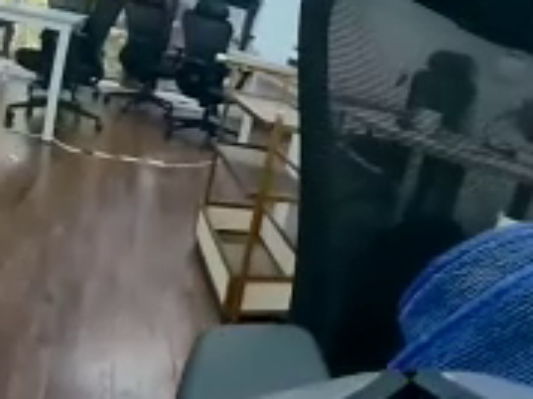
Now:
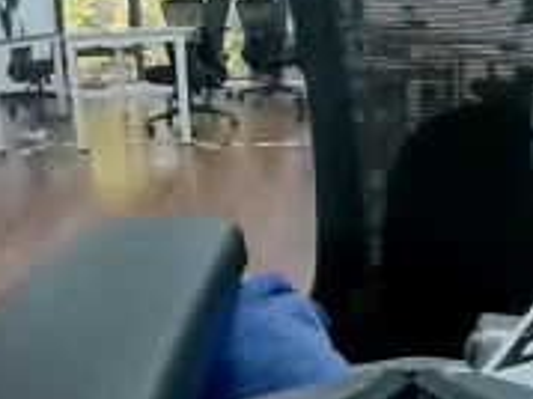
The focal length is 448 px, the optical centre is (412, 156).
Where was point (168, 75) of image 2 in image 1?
[38, 61]
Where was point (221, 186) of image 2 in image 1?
[77, 198]
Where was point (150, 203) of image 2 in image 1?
[2, 205]
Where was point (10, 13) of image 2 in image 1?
out of view
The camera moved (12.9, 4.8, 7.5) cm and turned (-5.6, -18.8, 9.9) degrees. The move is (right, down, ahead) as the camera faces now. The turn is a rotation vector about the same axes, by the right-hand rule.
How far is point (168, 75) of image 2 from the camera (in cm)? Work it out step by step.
Match in image 1: (38, 61)
Lens distortion: too large to triangulate
Depth ≈ 308.3 cm
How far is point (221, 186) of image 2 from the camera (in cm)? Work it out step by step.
Match in image 1: (77, 198)
Lens distortion: too large to triangulate
Depth ≈ 215.6 cm
